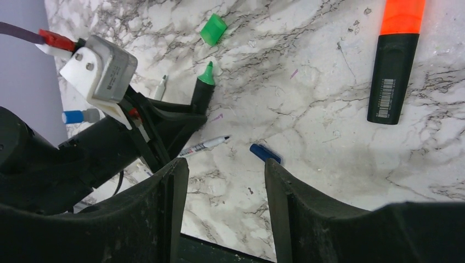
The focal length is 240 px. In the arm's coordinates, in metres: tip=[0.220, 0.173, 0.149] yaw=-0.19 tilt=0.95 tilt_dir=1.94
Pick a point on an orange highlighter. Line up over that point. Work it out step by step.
Orange highlighter: pixel (397, 39)
Where the gripper would land: (305, 138)
Gap right in the picture ≈ 0.081 m
Gap up in the picture ≈ 0.087 m
Picture right, in the arm's axes = (cos(yaw), sin(yaw)) = (cos(-0.19), sin(-0.19)) = (0.982, -0.189)
Picture up, in the arm's axes = (-sin(yaw), cos(yaw)) = (0.189, 0.982)
Move = gap right * picture right + gap up * picture up = 0.081 * (0.982, -0.189) + 0.087 * (0.189, 0.982) = (0.096, 0.070) m
New position = tip + move = (0.220, 0.173) + (0.096, 0.070) = (0.316, 0.243) m
Distance to move = sqrt(0.096^2 + 0.070^2) = 0.119 m
Lined up before the move (within 0.02 m)? 0.119 >= 0.02, so no
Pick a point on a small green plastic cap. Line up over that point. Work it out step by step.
Small green plastic cap: pixel (214, 29)
Where the gripper would land: (305, 138)
Gap right in the picture ≈ -0.110 m
Gap up in the picture ≈ 0.131 m
Picture right, in the arm's axes = (cos(yaw), sin(yaw)) = (cos(-0.19), sin(-0.19)) = (0.982, -0.189)
Picture up, in the arm's axes = (-sin(yaw), cos(yaw)) = (0.189, 0.982)
Move = gap right * picture right + gap up * picture up = -0.110 * (0.982, -0.189) + 0.131 * (0.189, 0.982) = (-0.083, 0.149) m
New position = tip + move = (0.220, 0.173) + (-0.083, 0.149) = (0.137, 0.322) m
Distance to move = sqrt((-0.083)^2 + 0.149^2) = 0.171 m
Lined up before the move (within 0.02 m)? 0.171 >= 0.02, so no
